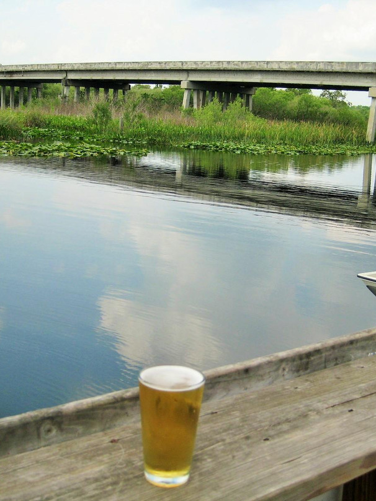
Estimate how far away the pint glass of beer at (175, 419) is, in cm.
152.7
